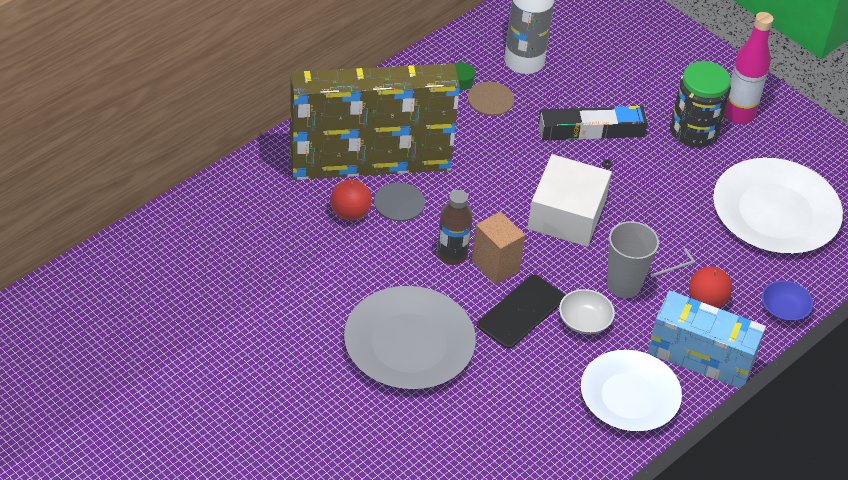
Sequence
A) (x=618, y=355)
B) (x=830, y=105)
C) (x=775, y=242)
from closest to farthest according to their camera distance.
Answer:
1. (x=618, y=355)
2. (x=775, y=242)
3. (x=830, y=105)

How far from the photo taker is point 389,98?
308.1cm

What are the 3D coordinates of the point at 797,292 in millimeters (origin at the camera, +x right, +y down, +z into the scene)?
(624, 88, 3081)

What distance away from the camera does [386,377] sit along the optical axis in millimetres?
2907

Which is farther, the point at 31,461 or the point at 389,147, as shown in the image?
the point at 389,147

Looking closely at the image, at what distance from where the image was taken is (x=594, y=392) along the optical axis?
291.9 centimetres

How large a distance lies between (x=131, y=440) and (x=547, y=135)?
0.955 metres

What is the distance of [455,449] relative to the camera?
284.2cm

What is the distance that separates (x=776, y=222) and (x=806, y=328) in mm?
232

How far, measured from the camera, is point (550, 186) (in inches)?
123.11

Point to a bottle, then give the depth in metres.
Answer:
[750,73], 3.267 metres

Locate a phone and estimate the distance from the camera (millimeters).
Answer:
[520, 311], 3023 millimeters

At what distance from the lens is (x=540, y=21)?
3.320 metres

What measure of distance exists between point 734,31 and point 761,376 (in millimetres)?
2525

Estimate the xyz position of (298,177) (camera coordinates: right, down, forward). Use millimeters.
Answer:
(-217, -108, 3194)

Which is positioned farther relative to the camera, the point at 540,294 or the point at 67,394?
the point at 540,294

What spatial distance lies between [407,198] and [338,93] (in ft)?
0.786

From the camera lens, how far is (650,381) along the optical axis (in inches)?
116.07

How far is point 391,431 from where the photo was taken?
285.7 centimetres
